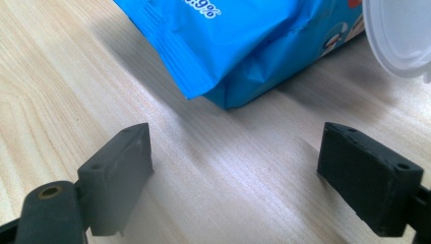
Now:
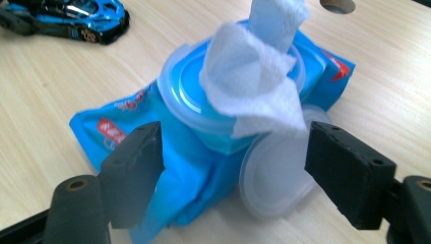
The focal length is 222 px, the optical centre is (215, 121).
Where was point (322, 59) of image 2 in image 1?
out of view
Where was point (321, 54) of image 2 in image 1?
out of view
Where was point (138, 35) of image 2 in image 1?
out of view
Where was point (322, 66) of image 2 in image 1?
out of view
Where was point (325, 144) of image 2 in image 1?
on the gripper
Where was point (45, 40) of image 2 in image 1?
out of view
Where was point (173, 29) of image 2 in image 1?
out of view
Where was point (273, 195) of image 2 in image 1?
[408, 34]
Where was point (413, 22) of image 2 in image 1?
out of view
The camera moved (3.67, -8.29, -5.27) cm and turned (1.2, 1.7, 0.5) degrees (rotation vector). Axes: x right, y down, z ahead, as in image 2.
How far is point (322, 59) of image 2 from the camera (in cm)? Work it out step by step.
Match in image 1: out of view, so can't triangulate
Depth by eye ≈ 16.0 cm
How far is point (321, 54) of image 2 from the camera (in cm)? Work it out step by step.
Match in image 1: out of view, so can't triangulate
Depth by eye ≈ 16.5 cm
